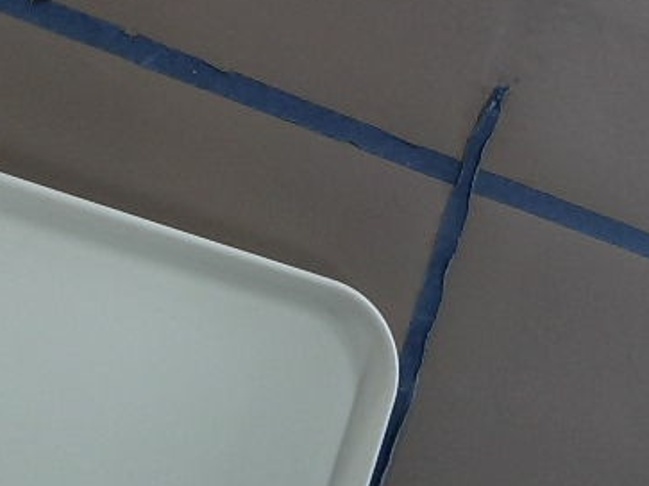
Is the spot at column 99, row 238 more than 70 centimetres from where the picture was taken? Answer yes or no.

No

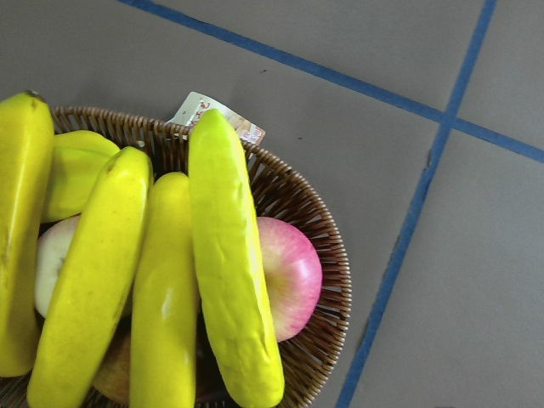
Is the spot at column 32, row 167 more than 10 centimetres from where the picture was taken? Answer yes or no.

Yes

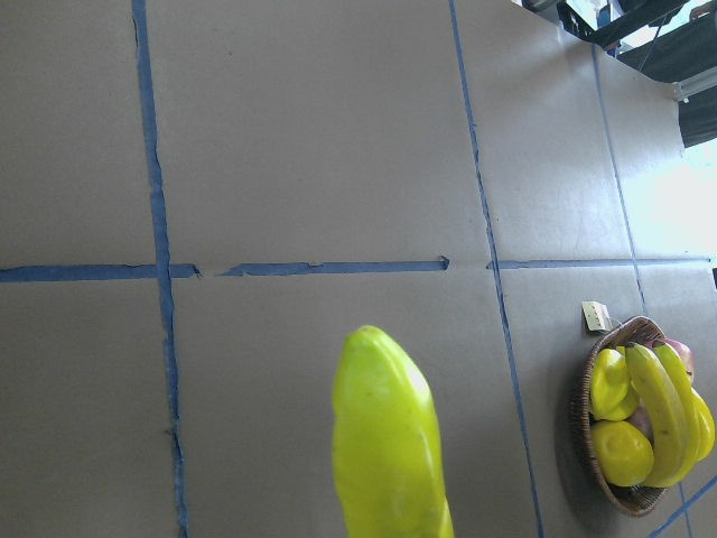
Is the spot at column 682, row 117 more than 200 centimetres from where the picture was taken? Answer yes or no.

No

